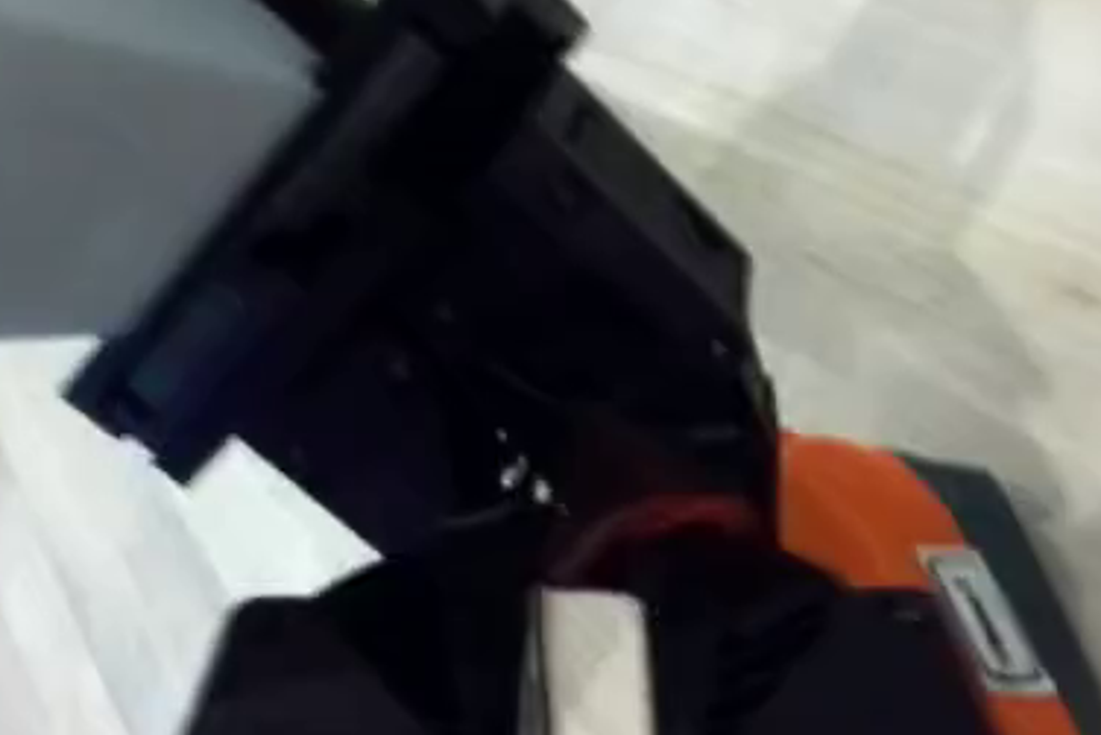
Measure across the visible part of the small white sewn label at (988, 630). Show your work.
True span ≈ 3.5 cm
Edges: (945, 548), (1022, 693)
Apparent span = √((1022 - 945)² + (693 - 548)²) = 164 px
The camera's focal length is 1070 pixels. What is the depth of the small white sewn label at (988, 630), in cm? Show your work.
Depth = focal length × true span / apparent span = 1070 × 3.5 / 164 = 22.8 cm
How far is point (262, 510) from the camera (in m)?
0.493
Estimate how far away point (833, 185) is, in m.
0.350
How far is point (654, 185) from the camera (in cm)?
18.4
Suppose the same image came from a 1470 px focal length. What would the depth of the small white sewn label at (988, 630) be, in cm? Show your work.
Depth = focal length × true span / apparent span = 1470 × 3.5 / 164 = 31.4 cm
